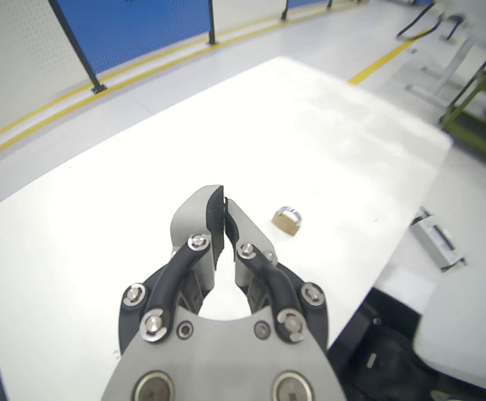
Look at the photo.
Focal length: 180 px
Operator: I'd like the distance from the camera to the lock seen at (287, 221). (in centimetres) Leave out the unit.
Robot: 28.6
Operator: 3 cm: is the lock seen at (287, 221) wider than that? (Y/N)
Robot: Y
